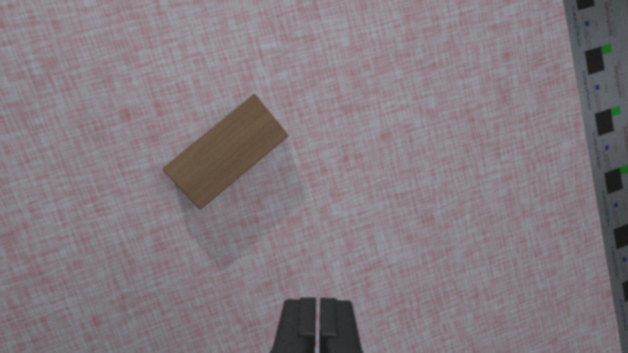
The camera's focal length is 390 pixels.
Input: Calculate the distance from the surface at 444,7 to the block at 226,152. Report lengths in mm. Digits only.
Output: 197
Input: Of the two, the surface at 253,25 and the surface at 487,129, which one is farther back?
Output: surface at 487,129
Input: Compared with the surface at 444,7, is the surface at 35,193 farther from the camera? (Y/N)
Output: N
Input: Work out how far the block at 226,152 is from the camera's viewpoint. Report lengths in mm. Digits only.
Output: 249
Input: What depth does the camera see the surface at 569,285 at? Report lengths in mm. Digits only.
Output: 350
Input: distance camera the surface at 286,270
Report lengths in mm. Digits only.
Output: 296
